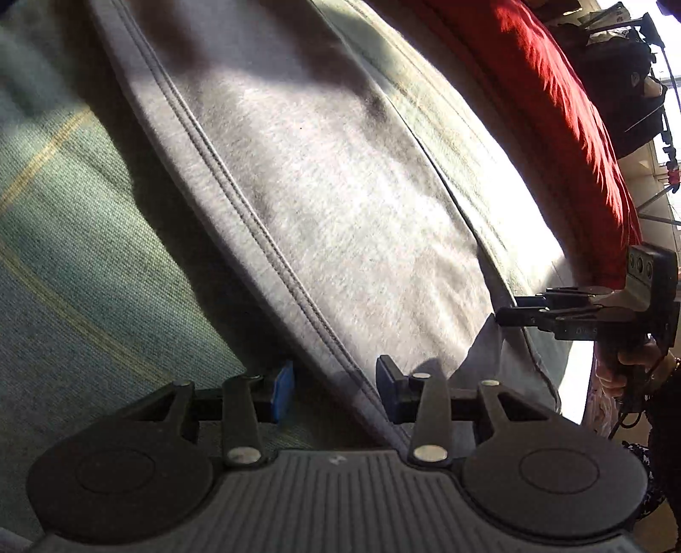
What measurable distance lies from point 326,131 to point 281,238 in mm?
82

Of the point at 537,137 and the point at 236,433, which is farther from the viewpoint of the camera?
the point at 537,137

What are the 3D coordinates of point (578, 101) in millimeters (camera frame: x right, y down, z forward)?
(475, -367, 404)

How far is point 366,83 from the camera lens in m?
0.202

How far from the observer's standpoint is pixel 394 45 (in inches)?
9.81

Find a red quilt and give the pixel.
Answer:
[553,106]

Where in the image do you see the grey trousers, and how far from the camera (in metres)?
[341, 204], 0.176 metres

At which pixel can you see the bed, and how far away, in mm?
(85, 255), 99 mm

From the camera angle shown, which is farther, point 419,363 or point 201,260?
point 419,363

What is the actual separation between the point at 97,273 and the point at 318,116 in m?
0.151

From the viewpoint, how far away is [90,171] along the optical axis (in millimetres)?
98

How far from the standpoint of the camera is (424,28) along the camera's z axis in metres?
0.296

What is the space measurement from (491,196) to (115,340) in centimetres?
34.5

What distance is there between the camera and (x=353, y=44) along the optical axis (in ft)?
0.700

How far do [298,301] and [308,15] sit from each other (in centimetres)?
21.7

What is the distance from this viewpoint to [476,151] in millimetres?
302

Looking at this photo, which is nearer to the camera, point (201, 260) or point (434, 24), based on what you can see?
point (201, 260)

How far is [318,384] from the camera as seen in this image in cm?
15.1

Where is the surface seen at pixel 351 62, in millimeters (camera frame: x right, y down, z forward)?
(11, -170, 195)

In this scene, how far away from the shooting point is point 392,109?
0.216 meters
